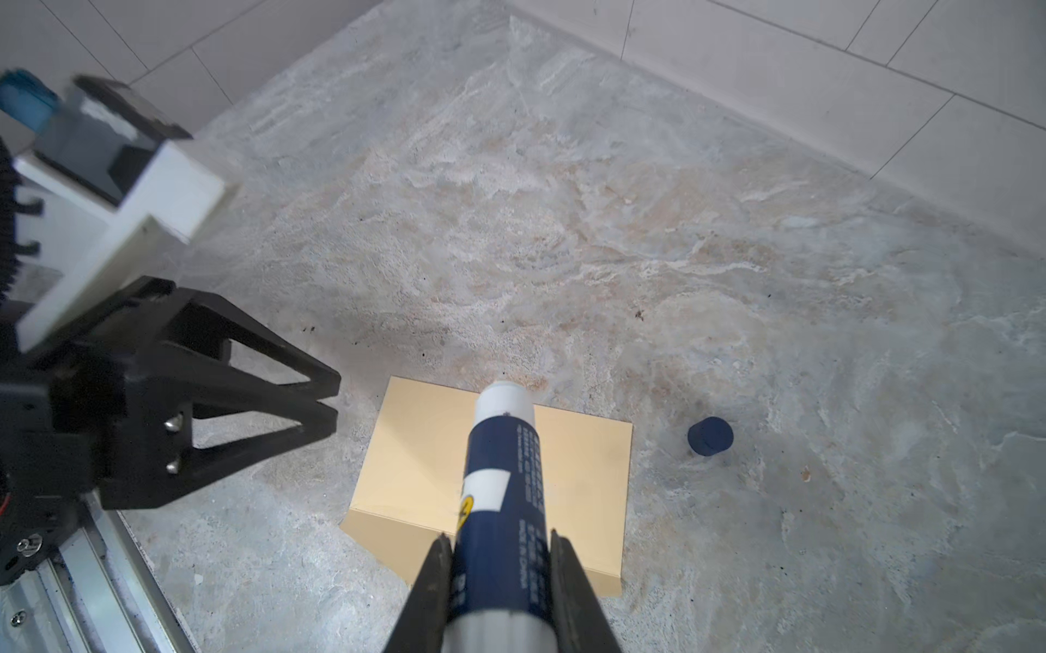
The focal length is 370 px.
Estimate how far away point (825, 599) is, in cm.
26.0
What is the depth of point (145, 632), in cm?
28.3
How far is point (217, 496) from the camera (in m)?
0.317
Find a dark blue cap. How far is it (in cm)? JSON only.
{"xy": [710, 436], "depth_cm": 28.3}
